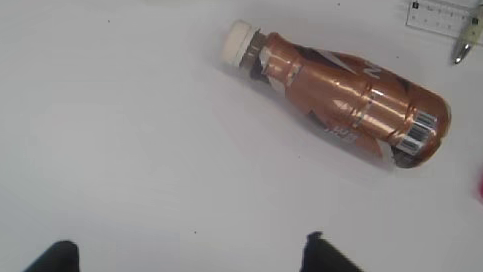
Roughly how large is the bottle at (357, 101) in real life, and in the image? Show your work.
Real span ≈ 16.1 cm
Edge pixels: (226, 41), (440, 140)
Span in pixels = √((440 - 226)² + (140 - 41)²) = 236 px
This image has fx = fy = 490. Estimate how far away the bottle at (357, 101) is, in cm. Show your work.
Depth = focal length × real span / span in pixels = 490 × 16.1 / 236 = 33.4 cm
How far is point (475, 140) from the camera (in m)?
0.389
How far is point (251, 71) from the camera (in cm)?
36.2
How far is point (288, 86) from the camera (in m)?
0.354
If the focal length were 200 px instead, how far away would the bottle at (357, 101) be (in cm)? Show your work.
Depth = focal length × real span / span in pixels = 200 × 16.1 / 236 = 13.6 cm
